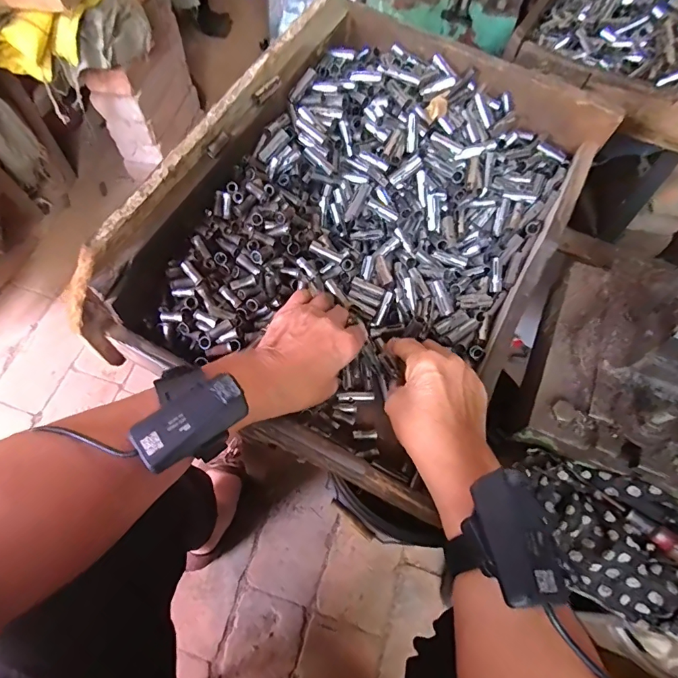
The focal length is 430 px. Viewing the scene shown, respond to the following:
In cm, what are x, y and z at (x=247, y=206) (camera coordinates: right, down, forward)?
(-9.4, -13.2, 43.2)

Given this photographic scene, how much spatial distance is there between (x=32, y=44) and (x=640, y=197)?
1.02 metres

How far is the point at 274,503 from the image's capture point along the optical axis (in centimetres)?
72.9

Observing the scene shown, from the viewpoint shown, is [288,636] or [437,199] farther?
[288,636]

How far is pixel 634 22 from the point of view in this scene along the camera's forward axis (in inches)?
23.90

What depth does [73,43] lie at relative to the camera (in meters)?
0.73

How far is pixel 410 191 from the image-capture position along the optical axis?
0.50 m

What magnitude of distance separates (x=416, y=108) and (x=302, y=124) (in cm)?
13.1

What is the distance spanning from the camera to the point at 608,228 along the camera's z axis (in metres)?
0.80

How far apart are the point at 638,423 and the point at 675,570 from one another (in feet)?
0.41

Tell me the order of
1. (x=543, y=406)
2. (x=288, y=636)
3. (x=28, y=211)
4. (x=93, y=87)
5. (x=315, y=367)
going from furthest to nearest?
(x=28, y=211)
(x=93, y=87)
(x=288, y=636)
(x=543, y=406)
(x=315, y=367)

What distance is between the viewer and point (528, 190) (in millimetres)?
516

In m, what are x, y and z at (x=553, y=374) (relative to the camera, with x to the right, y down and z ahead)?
(0.204, 0.035, 0.428)

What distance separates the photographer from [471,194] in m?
0.50

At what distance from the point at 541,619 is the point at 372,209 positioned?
15.66 inches

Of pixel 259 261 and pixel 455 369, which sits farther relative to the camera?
pixel 259 261

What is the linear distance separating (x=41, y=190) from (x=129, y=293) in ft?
2.86

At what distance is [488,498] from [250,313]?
0.27 m

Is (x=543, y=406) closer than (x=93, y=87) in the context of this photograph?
Yes

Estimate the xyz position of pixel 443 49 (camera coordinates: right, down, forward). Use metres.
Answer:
(0.119, -0.337, 0.529)

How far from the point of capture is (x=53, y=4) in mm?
662

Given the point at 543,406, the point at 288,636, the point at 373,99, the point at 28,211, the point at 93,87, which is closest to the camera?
the point at 543,406

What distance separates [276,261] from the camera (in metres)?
0.44
